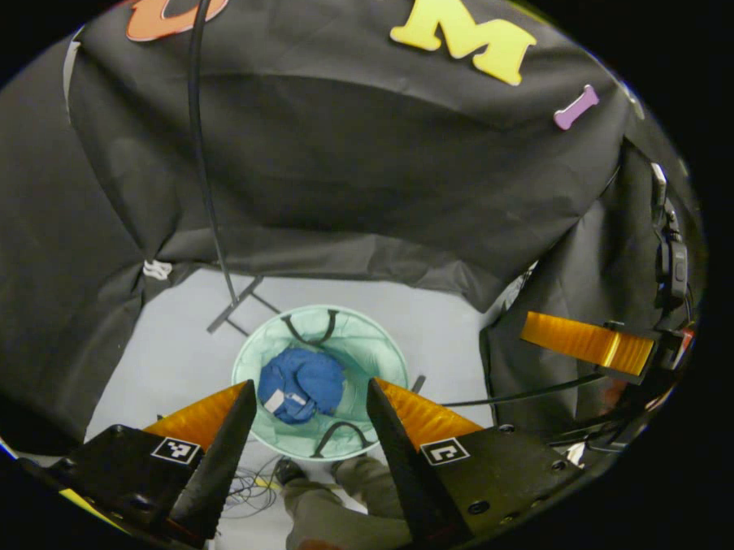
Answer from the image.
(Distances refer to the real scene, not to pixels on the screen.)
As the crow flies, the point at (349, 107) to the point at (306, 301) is 825 mm.
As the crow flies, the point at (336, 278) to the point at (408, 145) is 688 mm.
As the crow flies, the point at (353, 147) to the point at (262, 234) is 429 mm.
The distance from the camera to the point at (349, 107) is 422 mm.
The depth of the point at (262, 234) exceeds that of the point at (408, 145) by 238 mm.
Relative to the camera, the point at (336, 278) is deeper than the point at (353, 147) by 552 mm.
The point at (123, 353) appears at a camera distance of 663 mm.
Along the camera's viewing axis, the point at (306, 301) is 1032 mm out.
